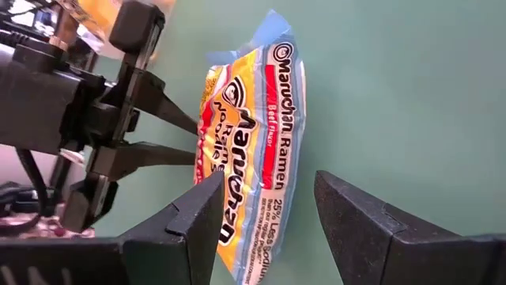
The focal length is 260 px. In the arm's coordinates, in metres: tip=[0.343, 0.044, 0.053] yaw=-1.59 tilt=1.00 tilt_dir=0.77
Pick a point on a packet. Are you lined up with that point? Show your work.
Packet: at (251, 123)
Going straight down, the gripper lands at: (345, 195)
Offset right in the picture ≈ -0.021 m
Offset up in the picture ≈ 0.036 m
Picture right, in the arm's axes = (cos(yaw), sin(yaw)) = (cos(-1.59), sin(-1.59)) = (-0.019, -1.000)
Picture up, in the arm's axes = (-sin(yaw), cos(yaw)) = (1.000, -0.019)
Move = offset right × picture right + offset up × picture up = -0.021 × (-0.019, -1.000) + 0.036 × (1.000, -0.019) = (0.036, 0.020) m
Goal = tip + move = (0.343, 0.044) + (0.036, 0.020) = (0.379, 0.064) m
Length of the move = √(0.036² + 0.020²) = 0.041 m
Lined up (within 0.02 m)? 0.041 ≥ 0.02, so no
